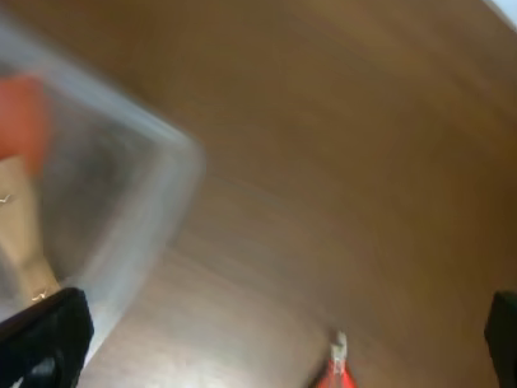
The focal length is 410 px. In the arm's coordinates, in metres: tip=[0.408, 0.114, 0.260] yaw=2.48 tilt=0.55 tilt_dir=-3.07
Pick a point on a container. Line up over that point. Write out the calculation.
Container: at (116, 185)
Spot straight below the gripper: (148, 178)
Error right in the picture ≈ -0.025 m
Error up in the picture ≈ -0.004 m
Picture right, in the arm's axes = (cos(yaw), sin(yaw)) = (cos(2.48), sin(2.48)) = (-0.789, 0.614)
Picture up, in the arm's axes = (-sin(yaw), cos(yaw)) = (-0.614, -0.789)
Move = error right * picture right + error up * picture up = -0.025 * (-0.789, 0.614) + (-0.004) * (-0.614, -0.789) = (0.022, -0.012) m
New position = tip + move = (0.408, 0.114) + (0.022, -0.012) = (0.430, 0.102) m
Distance to move = sqrt(0.022^2 + (-0.012)^2) = 0.025 m
Already lined up (within 0.02 m)? 0.025 >= 0.02, so no
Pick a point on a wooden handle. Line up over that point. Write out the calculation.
Wooden handle: at (0, 202)
Spot straight below the gripper: (148, 178)
Error right in the picture ≈ -0.101 m
Error up in the picture ≈ -0.010 m
Picture right, in the arm's axes = (cos(yaw), sin(yaw)) = (cos(2.48), sin(2.48)) = (-0.789, 0.614)
Picture up, in the arm's axes = (-sin(yaw), cos(yaw)) = (-0.614, -0.789)
Move = error right * picture right + error up * picture up = -0.101 * (-0.789, 0.614) + (-0.010) * (-0.614, -0.789) = (0.086, -0.054) m
New position = tip + move = (0.408, 0.114) + (0.086, -0.054) = (0.494, 0.060) m
Distance to move = sqrt(0.086^2 + (-0.054)^2) = 0.102 m
Already lined up (within 0.02 m)? 0.102 >= 0.02, so no
